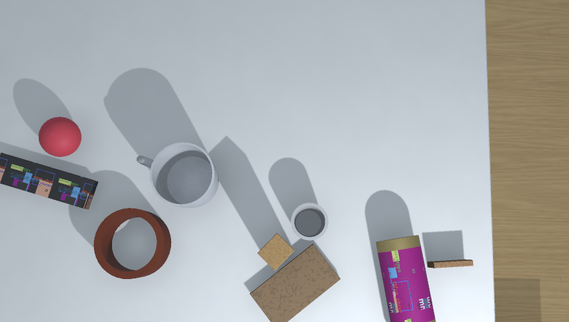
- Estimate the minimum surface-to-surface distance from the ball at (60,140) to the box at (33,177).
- 0.018 metres
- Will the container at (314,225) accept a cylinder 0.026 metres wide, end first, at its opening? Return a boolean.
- true
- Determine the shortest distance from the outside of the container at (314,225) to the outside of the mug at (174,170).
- 0.113 metres
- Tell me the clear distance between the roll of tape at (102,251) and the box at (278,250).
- 0.131 metres
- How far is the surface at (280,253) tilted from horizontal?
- 0°
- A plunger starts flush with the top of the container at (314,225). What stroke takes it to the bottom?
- 0.048 metres
